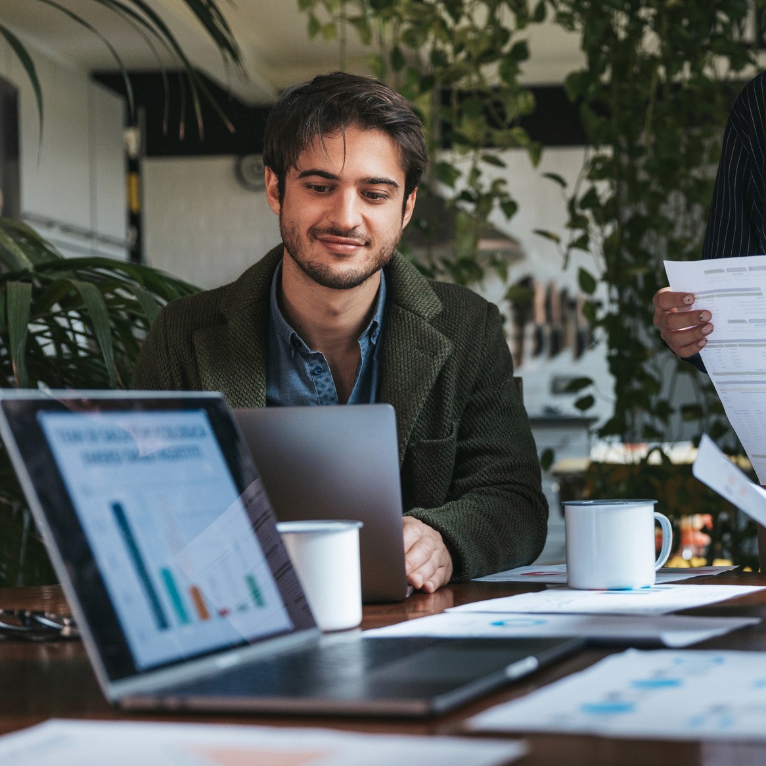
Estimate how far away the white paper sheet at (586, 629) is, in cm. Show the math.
Opposite edges: (386, 626), (731, 631)
True size ≈ 29.9 cm
Apparent size = √((731 - 386)² + (631 - 626)²) = 345 px
Focal length ≈ 1240 px
Depth = focal length × true size / apparent size = 1240 × 29.9 / 345 = 107.5 cm
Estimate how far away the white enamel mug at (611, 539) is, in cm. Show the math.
Opposite edges: (566, 544), (672, 544)
True size ≈ 11.9 cm
Apparent size = 672 - 566 = 106 px
Depth = focal length × true size / apparent size = 1240 × 11.9 / 106 = 139.2 cm
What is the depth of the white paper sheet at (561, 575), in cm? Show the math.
Opposite edges: (492, 574), (718, 574)
True size ≈ 29.0 cm
Apparent size = 718 - 492 = 226 px
Depth = focal length × true size / apparent size = 1240 × 29.0 / 226 = 159.1 cm
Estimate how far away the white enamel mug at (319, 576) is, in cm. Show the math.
Opposite edges: (324, 520), (324, 632)
True size ≈ 10.2 cm
Apparent size = 632 - 520 = 112 px
Depth = focal length × true size / apparent size = 1240 × 10.2 / 112 = 112.9 cm
